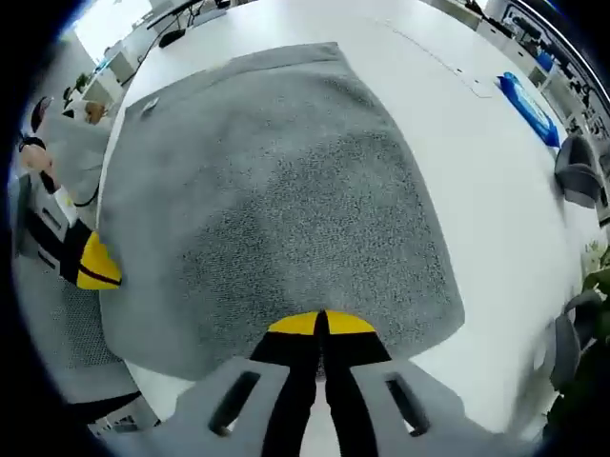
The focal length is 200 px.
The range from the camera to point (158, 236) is 5.4 in.
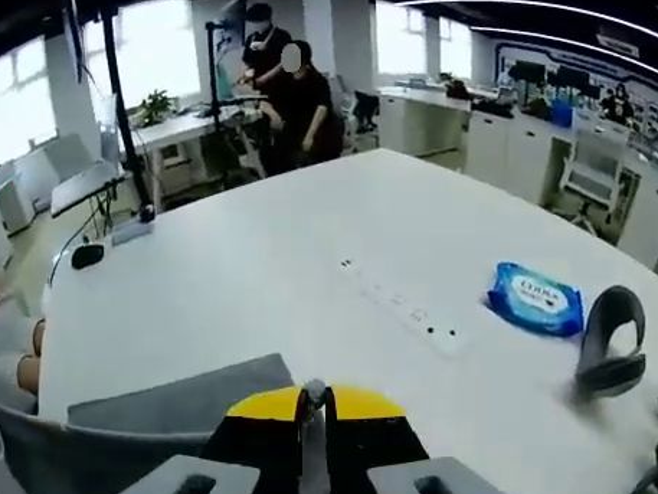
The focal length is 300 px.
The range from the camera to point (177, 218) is 28.5 in.
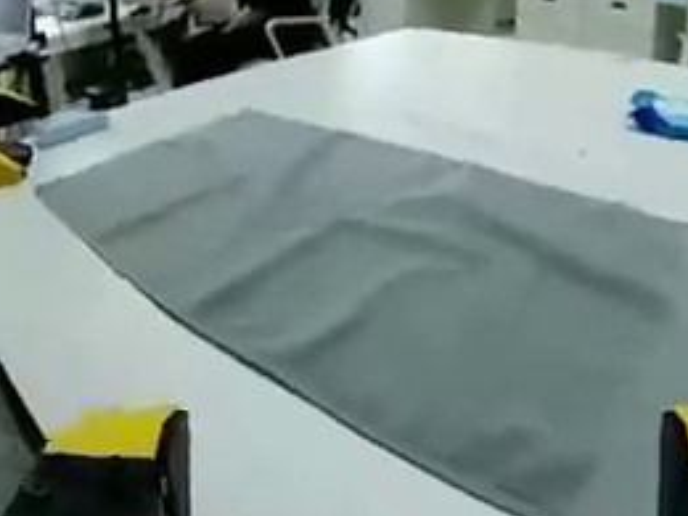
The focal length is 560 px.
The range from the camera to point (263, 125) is 28.5 in.
